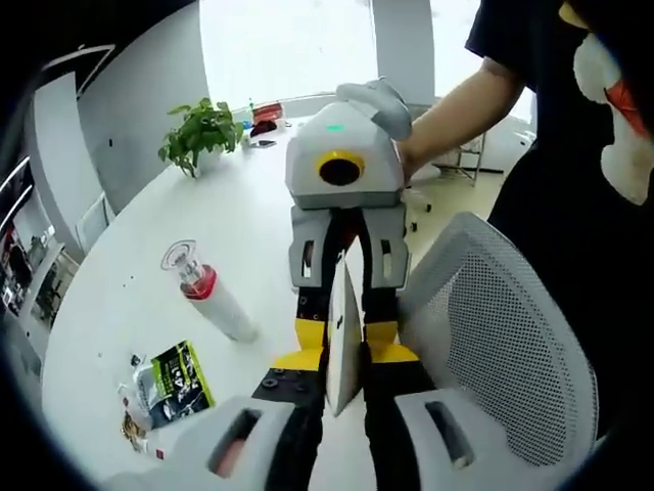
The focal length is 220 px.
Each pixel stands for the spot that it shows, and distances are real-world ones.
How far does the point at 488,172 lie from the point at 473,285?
3.140 metres

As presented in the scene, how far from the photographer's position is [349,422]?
18.4cm

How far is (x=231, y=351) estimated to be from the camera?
10.13 inches

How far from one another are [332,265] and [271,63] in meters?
2.403

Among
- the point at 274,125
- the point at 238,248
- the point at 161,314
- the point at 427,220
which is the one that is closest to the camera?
the point at 161,314

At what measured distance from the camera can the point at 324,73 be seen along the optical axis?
1692 mm

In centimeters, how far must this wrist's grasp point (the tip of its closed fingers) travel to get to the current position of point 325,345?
1.4

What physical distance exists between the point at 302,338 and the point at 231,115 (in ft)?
3.225

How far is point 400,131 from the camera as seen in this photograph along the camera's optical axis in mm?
119

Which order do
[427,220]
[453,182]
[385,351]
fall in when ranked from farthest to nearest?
[453,182]
[427,220]
[385,351]

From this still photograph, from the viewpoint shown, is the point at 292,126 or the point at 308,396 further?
the point at 292,126

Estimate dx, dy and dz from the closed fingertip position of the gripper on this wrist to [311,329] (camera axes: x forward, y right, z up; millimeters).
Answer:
(7, -11, -4)

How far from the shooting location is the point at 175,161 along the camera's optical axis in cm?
73.2

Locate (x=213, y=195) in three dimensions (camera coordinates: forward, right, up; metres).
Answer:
(0.619, -0.389, 0.160)

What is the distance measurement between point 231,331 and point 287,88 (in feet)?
7.662

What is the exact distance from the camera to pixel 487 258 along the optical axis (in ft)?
0.589

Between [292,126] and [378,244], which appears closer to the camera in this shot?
[378,244]

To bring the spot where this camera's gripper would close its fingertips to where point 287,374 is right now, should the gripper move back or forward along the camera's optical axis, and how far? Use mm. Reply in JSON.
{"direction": "back", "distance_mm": 49}

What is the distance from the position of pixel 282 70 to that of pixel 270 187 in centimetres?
192.9

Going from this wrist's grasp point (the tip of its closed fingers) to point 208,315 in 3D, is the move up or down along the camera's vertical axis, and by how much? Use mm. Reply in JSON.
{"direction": "down", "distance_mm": 28}

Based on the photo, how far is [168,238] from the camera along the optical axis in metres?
0.474

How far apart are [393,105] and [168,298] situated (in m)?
0.464

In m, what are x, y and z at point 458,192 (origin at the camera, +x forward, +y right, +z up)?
(1.935, 1.323, 0.543)

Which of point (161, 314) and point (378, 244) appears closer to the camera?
point (378, 244)

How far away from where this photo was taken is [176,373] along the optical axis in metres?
0.217

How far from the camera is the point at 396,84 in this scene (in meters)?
1.725

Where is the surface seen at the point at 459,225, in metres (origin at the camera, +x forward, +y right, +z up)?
(0.211, 0.143, 0.022)
